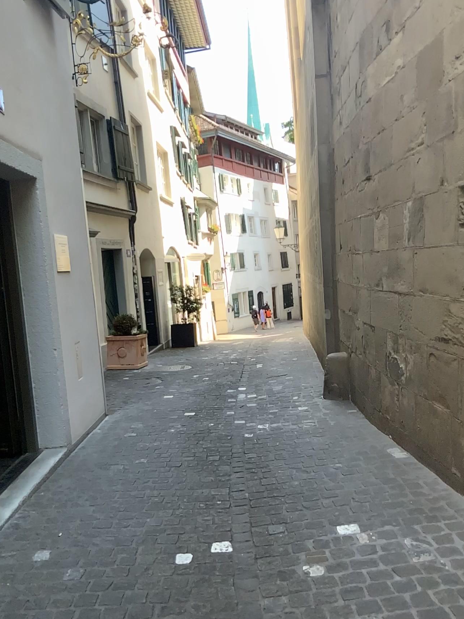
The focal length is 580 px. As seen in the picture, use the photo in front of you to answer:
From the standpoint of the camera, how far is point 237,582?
2490 millimetres

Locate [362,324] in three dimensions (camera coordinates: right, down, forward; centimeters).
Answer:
(112, 13, 495)

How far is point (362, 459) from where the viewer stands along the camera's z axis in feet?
12.7

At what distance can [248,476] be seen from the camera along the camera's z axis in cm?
378

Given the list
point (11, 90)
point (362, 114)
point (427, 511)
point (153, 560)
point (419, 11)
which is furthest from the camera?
point (362, 114)

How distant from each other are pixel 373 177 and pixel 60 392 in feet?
9.57

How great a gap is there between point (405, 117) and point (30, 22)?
2.90 metres

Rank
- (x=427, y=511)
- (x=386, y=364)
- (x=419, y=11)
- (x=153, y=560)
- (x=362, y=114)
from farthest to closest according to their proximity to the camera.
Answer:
(x=362, y=114) > (x=386, y=364) > (x=419, y=11) > (x=427, y=511) > (x=153, y=560)

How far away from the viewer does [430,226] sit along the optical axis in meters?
3.38

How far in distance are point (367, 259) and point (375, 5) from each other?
6.11 ft

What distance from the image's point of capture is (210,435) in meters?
4.77

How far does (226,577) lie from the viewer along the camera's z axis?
2.54 metres

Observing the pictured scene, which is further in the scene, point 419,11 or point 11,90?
point 11,90

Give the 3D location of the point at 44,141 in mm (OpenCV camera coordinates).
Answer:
(-1435, -1281, 4448)

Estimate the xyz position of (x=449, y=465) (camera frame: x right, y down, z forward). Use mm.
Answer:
(1209, 868, 3213)

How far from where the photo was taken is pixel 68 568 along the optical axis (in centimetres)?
267

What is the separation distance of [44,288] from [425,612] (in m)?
3.33

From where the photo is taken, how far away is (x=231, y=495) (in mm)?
3473

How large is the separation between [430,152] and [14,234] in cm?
296

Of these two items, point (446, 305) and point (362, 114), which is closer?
point (446, 305)

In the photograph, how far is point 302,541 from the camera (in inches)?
110

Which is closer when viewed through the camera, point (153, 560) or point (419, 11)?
point (153, 560)

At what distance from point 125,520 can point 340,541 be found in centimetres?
118
